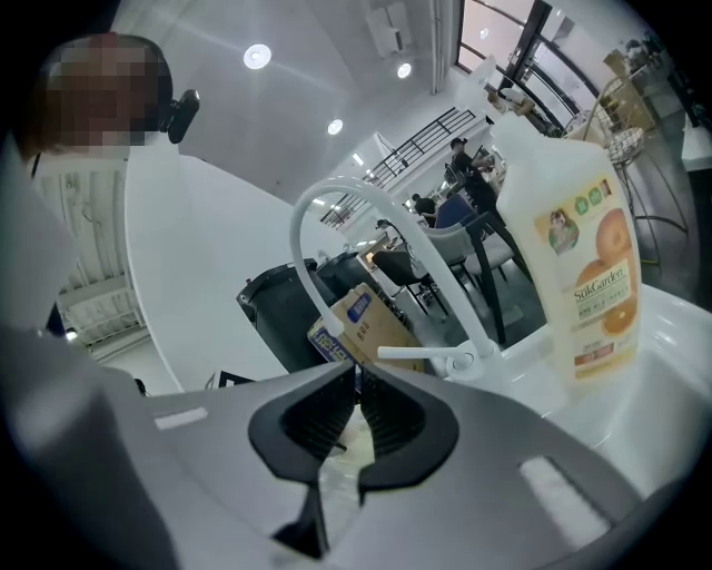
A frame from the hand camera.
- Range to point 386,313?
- 110.5 centimeters
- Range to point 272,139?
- 343.7 centimeters
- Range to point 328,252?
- 330.5 centimeters
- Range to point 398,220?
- 12.0 centimeters
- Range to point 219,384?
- 12.9 centimeters
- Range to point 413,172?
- 475.5 centimeters
